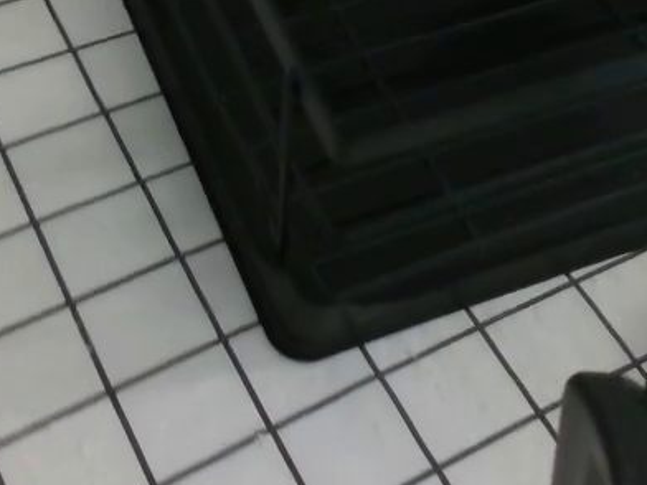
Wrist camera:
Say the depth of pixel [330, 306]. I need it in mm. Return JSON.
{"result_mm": 402}
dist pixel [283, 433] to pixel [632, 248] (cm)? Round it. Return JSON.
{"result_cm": 18}
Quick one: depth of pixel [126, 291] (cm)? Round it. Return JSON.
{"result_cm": 42}
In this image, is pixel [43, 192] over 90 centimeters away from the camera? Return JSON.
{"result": false}
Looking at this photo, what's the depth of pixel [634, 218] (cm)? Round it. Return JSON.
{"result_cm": 45}
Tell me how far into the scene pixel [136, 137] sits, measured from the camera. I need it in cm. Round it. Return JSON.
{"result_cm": 46}
